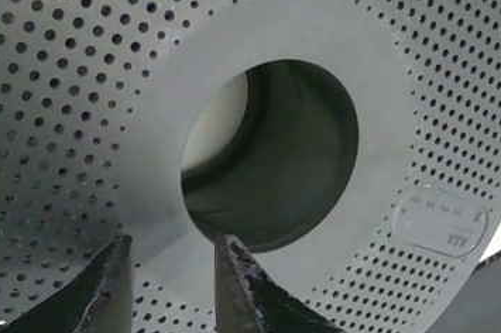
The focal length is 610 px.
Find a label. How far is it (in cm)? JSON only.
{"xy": [439, 222], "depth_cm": 20.0}
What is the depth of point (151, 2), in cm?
13.8
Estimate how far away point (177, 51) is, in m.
0.14
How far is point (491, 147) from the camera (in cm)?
19.8
